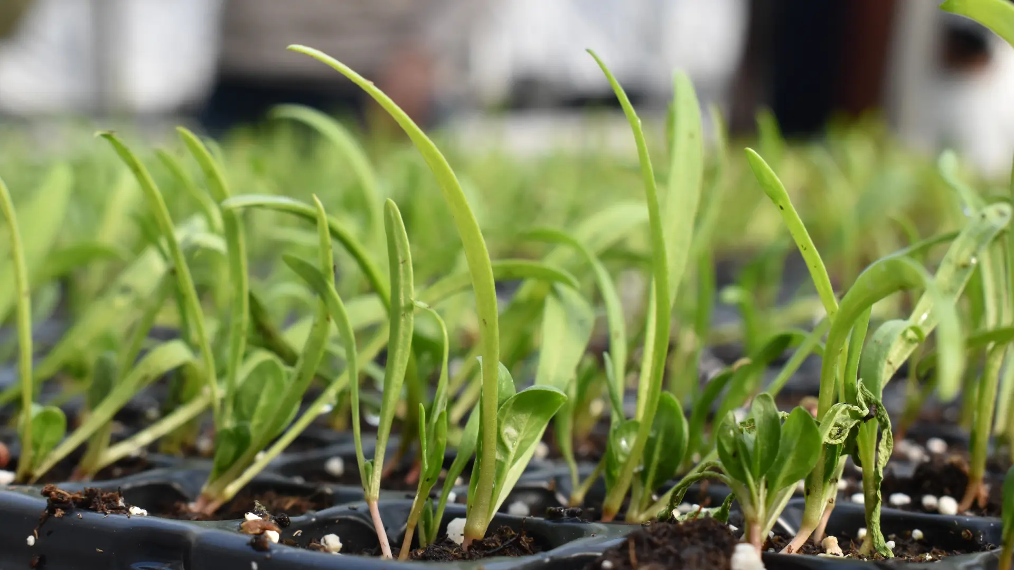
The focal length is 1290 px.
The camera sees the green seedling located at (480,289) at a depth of 17.2 cm.
